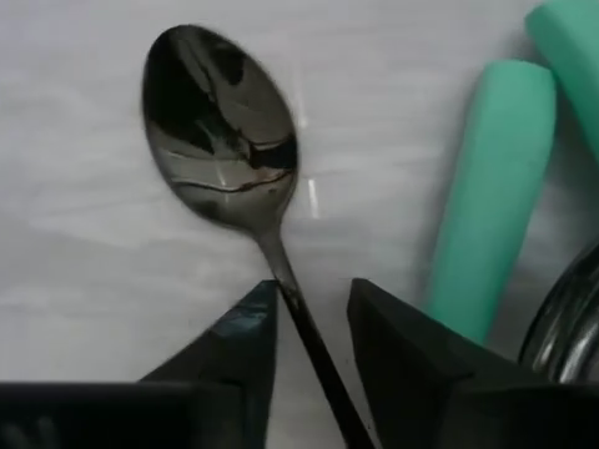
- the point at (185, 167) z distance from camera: 10.3 cm.
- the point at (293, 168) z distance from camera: 10.3 cm.
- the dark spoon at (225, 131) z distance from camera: 10.2 cm.
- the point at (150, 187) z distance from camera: 10.5 cm.
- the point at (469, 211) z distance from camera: 9.3 cm.
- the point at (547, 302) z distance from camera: 8.4 cm.
